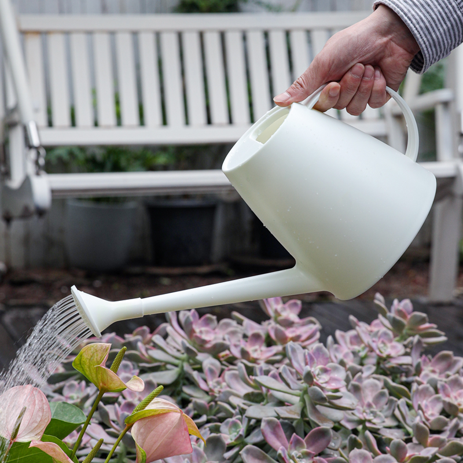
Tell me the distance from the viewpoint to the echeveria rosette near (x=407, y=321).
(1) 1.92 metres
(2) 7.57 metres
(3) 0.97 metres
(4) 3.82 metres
3

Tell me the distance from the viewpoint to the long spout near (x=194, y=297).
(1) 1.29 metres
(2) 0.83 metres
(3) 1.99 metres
2

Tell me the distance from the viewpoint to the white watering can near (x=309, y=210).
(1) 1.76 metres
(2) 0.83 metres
2

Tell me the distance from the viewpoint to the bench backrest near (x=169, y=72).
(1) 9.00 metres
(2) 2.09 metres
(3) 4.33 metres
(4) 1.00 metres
2

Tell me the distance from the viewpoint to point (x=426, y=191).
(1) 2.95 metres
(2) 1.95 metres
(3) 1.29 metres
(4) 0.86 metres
4

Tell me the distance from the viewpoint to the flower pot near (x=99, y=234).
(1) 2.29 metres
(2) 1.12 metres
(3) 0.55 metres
1

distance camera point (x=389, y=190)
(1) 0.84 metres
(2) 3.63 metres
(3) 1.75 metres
1

